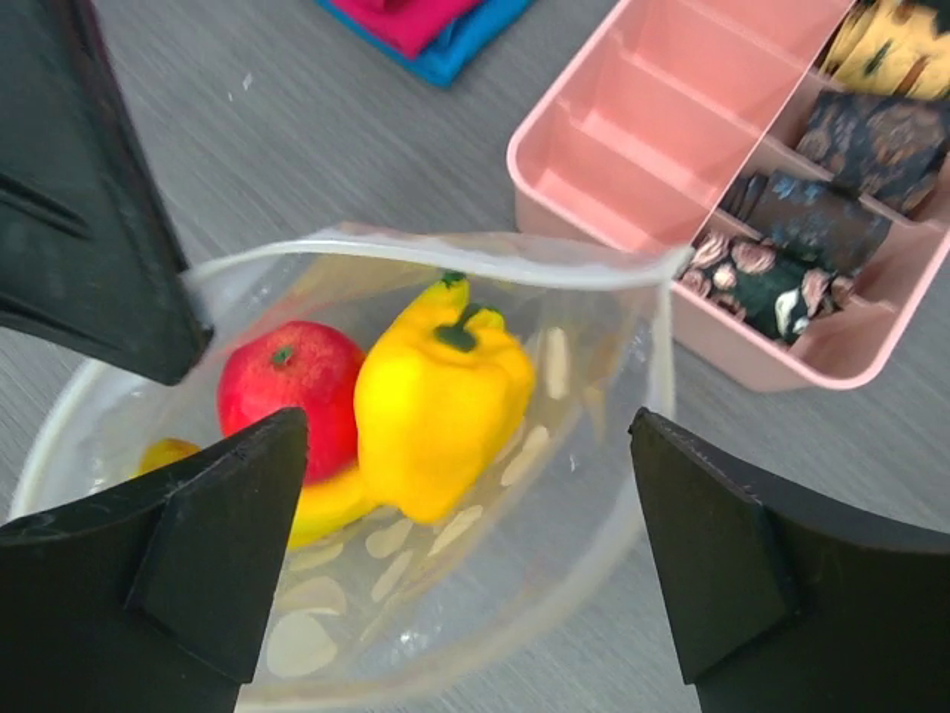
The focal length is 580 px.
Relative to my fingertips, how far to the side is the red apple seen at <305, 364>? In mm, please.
77 mm left.

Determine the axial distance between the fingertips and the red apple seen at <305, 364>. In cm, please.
The red apple seen at <305, 364>: 8.7 cm.

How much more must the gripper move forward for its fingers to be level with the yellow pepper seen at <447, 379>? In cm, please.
Roughly 6.6 cm ahead of the tips.

